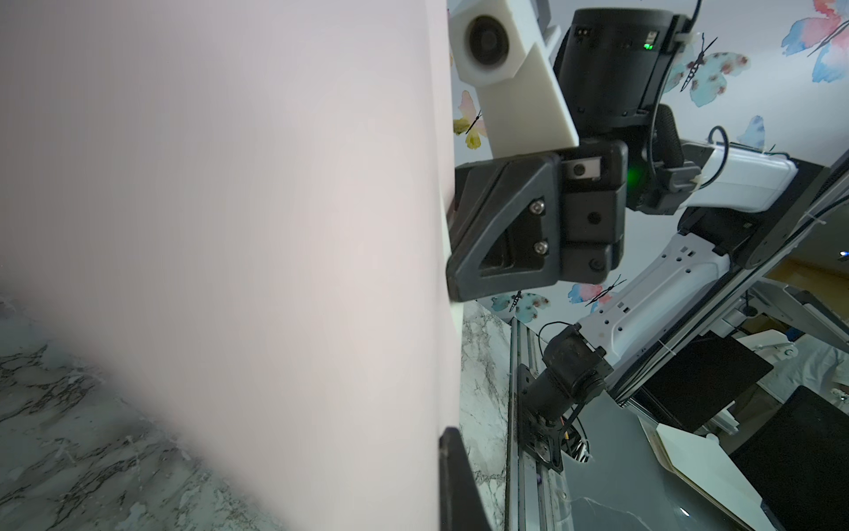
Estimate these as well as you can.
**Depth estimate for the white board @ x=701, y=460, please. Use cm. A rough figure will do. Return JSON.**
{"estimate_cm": 70}

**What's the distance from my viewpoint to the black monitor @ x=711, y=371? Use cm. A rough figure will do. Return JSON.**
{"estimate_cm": 77}

